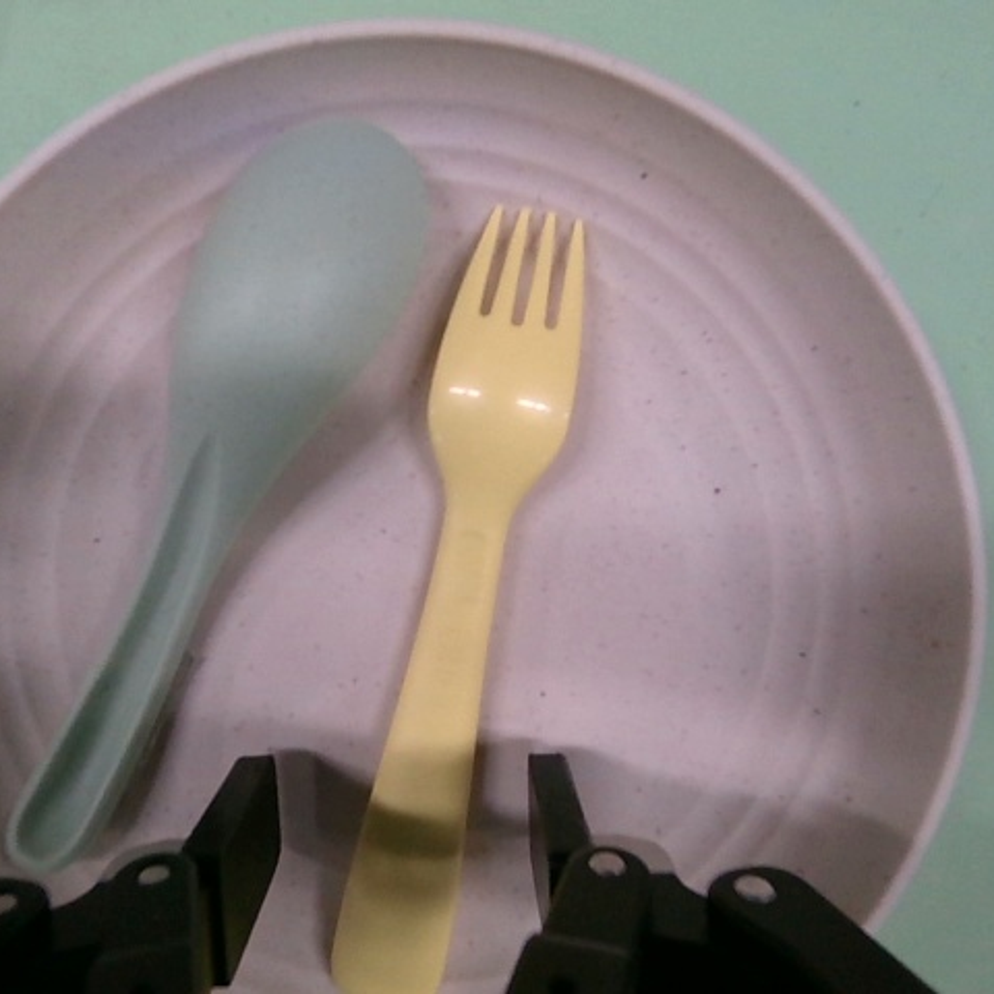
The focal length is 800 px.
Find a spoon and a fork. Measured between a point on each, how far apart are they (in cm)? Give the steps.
Spoon: at (309, 253), depth ≈ 13.3 cm
Fork: at (506, 367), depth ≈ 14.4 cm
Gap in the image plane ≈ 3.8 cm
Depth gap = 14.4 - 13.3 = 1.1 cm
Total distance = √(gap in the image plane² + depth gap²) = √(3.8² + 1.1²) = 4.0 cm
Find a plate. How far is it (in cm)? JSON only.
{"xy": [742, 620], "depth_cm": 16.1}
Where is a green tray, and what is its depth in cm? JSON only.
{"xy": [949, 123], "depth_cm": 15.8}
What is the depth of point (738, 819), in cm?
16.4
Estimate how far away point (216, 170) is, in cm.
14.4
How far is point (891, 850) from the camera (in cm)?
14.3
